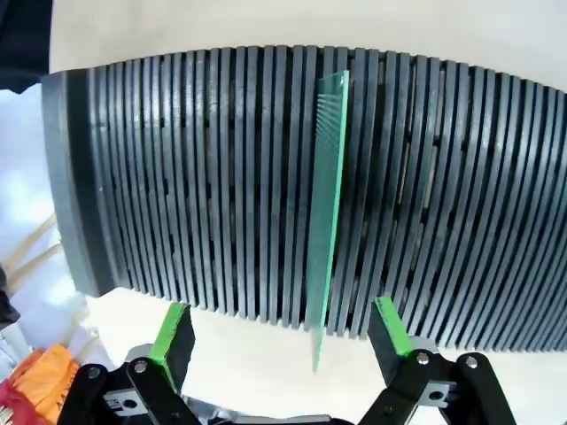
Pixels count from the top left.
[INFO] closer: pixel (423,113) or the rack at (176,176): pixel (423,113)
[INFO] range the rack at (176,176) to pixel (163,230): 0.041 metres
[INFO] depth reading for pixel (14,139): 1.429 metres
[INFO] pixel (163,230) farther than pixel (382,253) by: 0.032 metres
